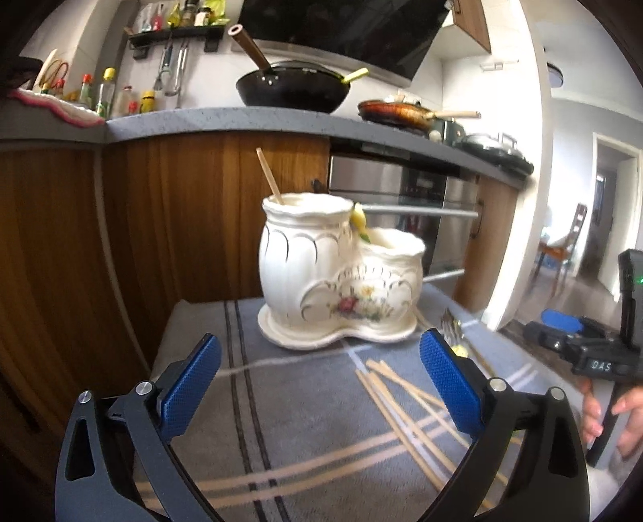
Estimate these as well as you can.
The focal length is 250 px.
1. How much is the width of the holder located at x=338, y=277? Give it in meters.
About 0.163 meters.
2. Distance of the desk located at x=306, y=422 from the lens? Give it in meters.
About 0.173 meters.
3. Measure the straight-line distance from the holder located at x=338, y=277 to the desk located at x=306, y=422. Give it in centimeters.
About 12.7 centimeters.
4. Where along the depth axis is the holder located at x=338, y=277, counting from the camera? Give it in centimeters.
About 21.4 centimeters.
